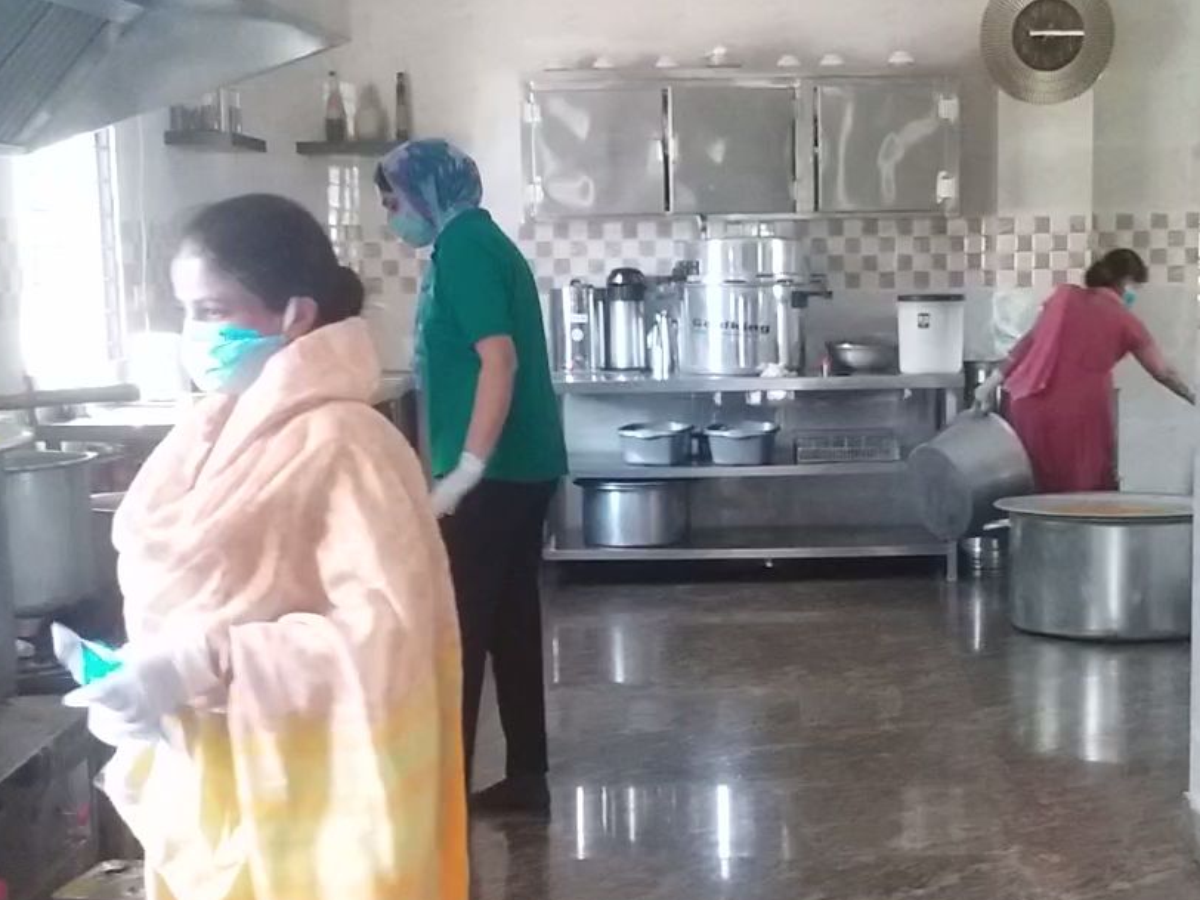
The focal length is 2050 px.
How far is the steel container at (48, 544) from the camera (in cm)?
399.6
